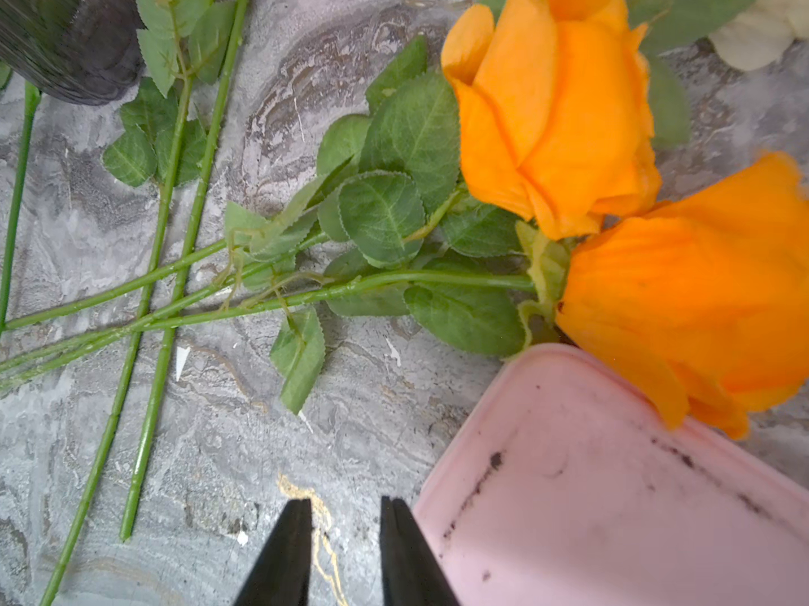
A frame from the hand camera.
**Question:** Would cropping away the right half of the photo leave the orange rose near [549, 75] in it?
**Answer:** No.

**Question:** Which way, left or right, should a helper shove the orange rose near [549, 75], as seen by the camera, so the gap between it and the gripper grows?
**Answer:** Right.

